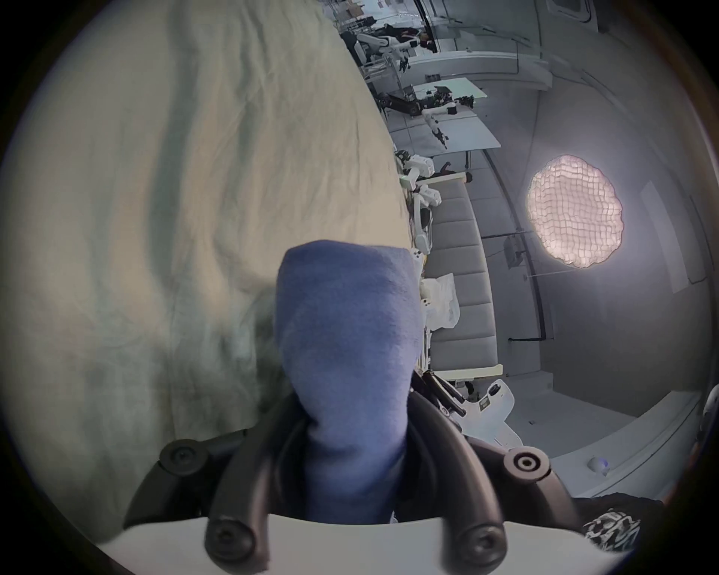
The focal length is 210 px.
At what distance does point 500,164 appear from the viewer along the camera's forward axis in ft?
18.977

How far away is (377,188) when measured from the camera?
0.420 meters

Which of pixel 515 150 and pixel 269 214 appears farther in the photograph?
pixel 515 150

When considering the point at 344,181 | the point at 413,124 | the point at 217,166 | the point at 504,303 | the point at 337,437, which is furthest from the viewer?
the point at 504,303

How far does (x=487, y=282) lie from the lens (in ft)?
3.175

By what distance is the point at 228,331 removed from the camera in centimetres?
8.8

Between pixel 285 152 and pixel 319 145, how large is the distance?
0.229 ft

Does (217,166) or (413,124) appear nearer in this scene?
(217,166)

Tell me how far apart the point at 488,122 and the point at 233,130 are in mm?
8354

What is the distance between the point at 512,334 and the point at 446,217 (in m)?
5.259

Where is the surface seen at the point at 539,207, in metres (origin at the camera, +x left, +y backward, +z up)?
(-1.321, -1.121, 0.595)

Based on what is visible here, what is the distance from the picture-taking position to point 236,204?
0.322 ft

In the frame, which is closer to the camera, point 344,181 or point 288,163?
point 288,163

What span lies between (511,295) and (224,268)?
6.295 m

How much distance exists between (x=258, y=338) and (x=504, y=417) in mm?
236

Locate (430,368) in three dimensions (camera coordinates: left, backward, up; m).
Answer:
(-0.348, -0.961, -0.394)

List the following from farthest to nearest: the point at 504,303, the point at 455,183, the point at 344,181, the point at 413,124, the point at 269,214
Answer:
the point at 504,303 > the point at 413,124 > the point at 455,183 > the point at 344,181 > the point at 269,214

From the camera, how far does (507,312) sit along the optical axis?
188.19 inches

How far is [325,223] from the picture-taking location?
193mm

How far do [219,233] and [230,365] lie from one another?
0.213 ft

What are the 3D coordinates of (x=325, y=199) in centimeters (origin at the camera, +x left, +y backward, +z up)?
(3.4, -19.7, 8.8)

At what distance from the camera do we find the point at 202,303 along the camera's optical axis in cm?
7.7

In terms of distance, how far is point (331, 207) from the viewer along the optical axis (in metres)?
0.207
